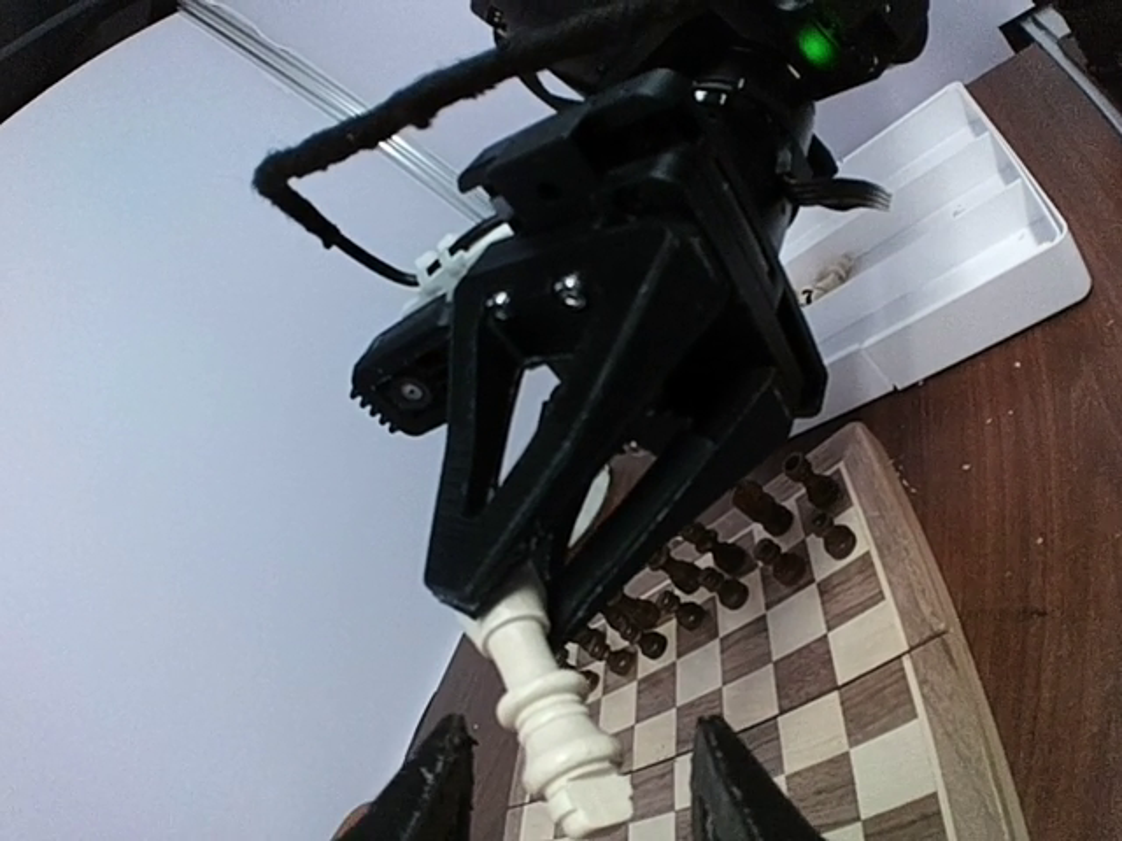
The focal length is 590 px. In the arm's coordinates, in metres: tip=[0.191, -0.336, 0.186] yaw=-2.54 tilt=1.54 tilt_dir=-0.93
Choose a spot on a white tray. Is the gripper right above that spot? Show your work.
White tray: pixel (972, 261)
Going straight down, the gripper lands at: (584, 743)
Offset right in the image ≈ 0.199 m
Offset up in the image ≈ 0.270 m
Image right, in the arm's axes = (cos(yaw), sin(yaw)) = (cos(-2.54), sin(-2.54)) = (-0.824, -0.566)
Image up, in the arm's axes = (-sin(yaw), cos(yaw)) = (0.566, -0.824)
Move = offset right × image right + offset up × image up = 0.199 × (-0.824, -0.566) + 0.270 × (0.566, -0.824) = (-0.011, -0.335) m
New position = tip + move = (0.191, -0.336) + (-0.011, -0.335) = (0.180, -0.671) m
Distance to move = √((-0.011)² + (-0.335)²) = 0.335 m
Lined up (within 0.02 m)? 0.335 ≥ 0.02, so no
